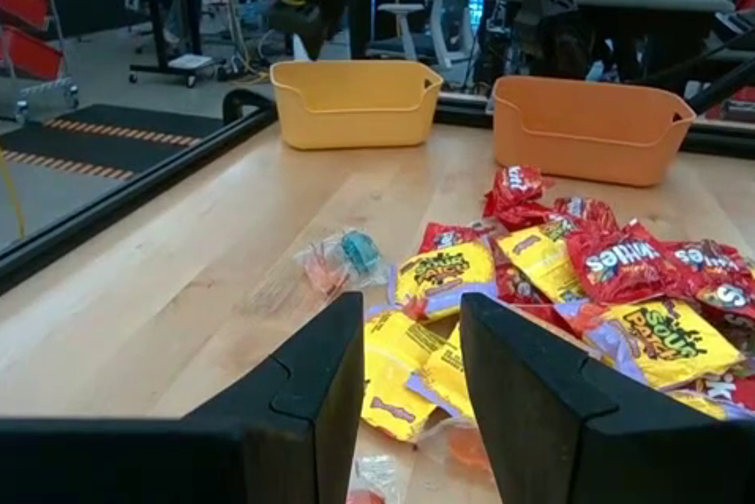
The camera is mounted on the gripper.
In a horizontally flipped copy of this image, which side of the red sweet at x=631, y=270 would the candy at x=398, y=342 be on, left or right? right
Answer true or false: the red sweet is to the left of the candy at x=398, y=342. false
